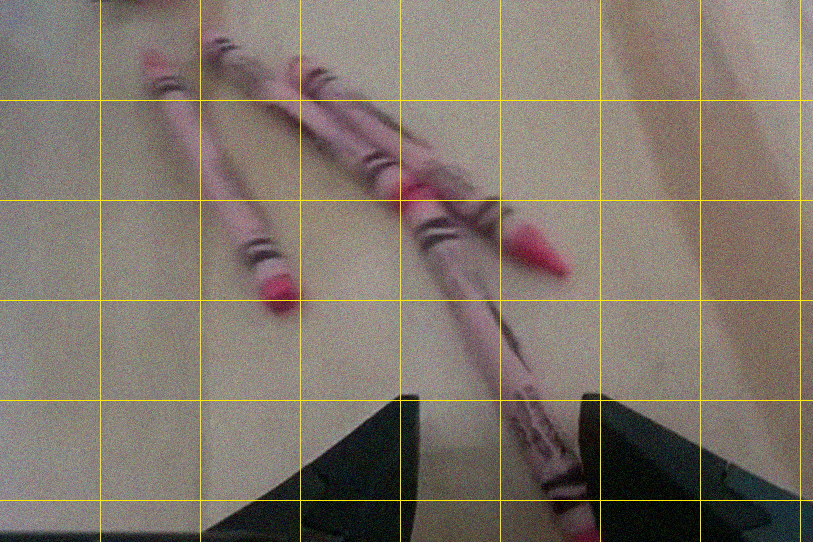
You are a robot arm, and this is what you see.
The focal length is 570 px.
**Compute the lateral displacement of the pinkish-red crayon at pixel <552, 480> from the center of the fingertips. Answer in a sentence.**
To be in line with the pinkish-red crayon at pixel <552, 480>, the fingertips should slide 0.3 in right.

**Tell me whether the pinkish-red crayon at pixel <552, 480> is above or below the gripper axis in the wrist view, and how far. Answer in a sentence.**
To line the gripper up with the pinkish-red crayon at pixel <552, 480> in its own frame, it must move 0.4 in down.

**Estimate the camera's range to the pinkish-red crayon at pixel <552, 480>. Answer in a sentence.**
From the lens, the pinkish-red crayon at pixel <552, 480> is about 4.2 in away.

